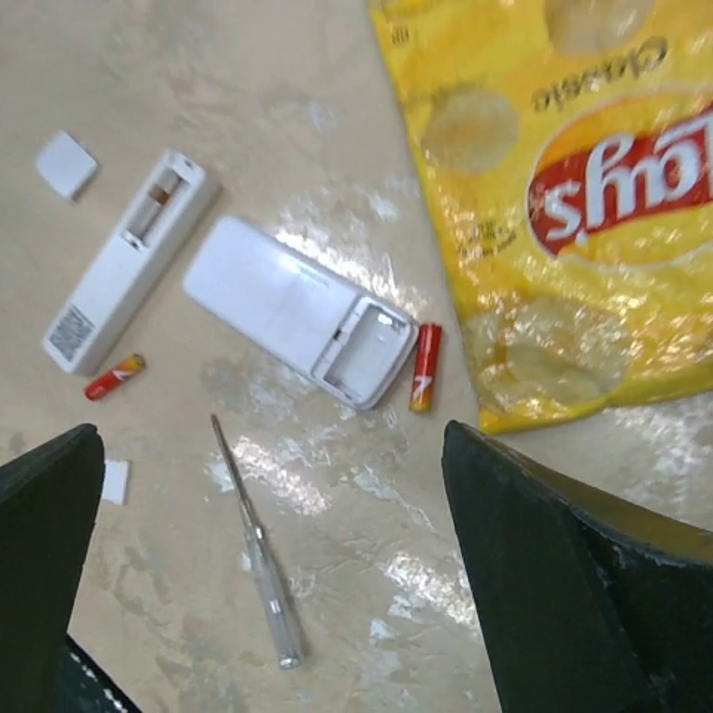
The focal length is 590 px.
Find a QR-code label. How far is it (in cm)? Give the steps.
Position in the image: (75, 327)
Opposite edges: (59, 349), (83, 315)
Span in the image = √((83 - 59)² + (349 - 315)²) = 42 px
Actual span ≈ 2.6 cm
Depth = focal length × actual span / span in the image = 590 × 2.6 / 42 = 36.5 cm
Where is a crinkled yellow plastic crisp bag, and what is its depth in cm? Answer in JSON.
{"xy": [572, 125], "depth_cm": 26.0}
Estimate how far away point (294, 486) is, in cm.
30.9
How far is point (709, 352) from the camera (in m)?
0.220
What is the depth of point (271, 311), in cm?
31.0
